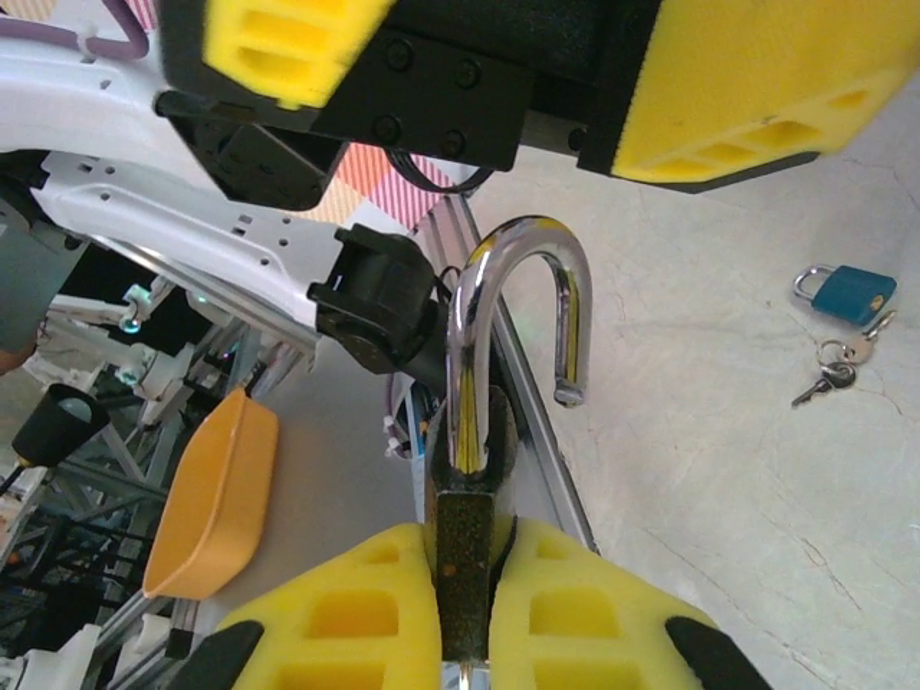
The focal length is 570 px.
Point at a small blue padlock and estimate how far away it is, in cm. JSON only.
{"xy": [851, 293], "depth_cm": 26.1}
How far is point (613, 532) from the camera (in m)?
0.306
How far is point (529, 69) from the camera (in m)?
0.129
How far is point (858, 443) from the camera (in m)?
0.239
